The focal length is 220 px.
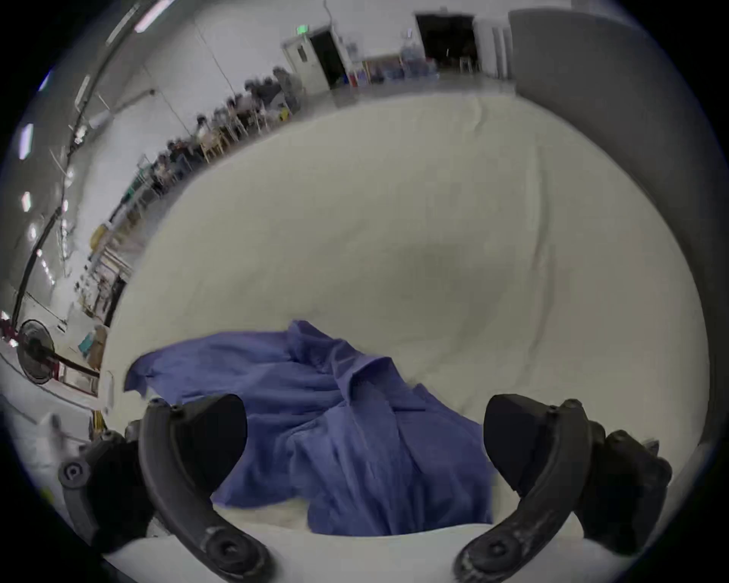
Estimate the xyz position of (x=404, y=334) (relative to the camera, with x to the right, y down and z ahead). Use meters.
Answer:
(0.040, 0.043, 0.212)

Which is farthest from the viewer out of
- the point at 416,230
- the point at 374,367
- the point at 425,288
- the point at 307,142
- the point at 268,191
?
the point at 307,142

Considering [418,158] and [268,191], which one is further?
[268,191]

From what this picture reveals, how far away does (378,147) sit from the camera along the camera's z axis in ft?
1.424

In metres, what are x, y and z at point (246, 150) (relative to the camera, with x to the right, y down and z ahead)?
(-0.618, -0.745, 0.866)

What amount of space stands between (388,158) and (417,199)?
0.162 metres

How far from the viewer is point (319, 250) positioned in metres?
0.304

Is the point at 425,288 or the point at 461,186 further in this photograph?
the point at 461,186

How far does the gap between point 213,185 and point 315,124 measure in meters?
0.503

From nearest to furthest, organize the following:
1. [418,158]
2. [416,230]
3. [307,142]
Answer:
[416,230] < [418,158] < [307,142]

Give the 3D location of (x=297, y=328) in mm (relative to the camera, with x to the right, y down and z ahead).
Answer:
(-74, 41, 231)

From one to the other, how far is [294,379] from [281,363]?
2.5 cm

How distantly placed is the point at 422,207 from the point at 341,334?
0.694 ft

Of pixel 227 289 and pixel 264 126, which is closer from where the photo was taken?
pixel 227 289

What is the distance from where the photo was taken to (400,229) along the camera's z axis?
28.3 cm

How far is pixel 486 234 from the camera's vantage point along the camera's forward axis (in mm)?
243

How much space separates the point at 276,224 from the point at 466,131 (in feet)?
1.624

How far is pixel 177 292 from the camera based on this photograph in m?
0.380

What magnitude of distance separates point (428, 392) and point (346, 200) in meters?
0.312

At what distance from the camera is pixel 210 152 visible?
12.021 ft

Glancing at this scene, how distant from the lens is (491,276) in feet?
0.705

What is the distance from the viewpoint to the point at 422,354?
19.7 centimetres

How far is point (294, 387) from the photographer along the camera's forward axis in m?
0.196
